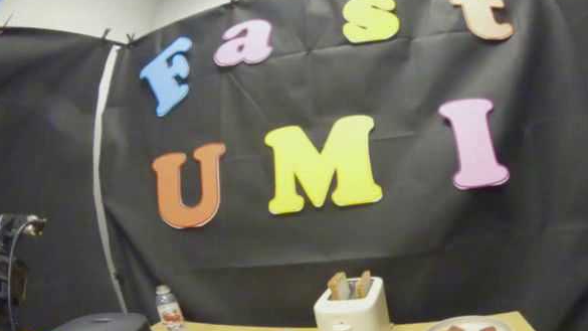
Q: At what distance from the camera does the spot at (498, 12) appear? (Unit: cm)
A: approx. 90.8 cm
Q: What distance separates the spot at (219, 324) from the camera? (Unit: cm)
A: approx. 97.3 cm
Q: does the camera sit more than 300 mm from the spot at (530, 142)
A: yes
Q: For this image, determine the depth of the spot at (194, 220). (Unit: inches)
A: approx. 41.4 in
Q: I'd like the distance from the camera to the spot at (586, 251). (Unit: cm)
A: approx. 61.8 cm
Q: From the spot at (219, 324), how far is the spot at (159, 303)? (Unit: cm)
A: approx. 32.4 cm
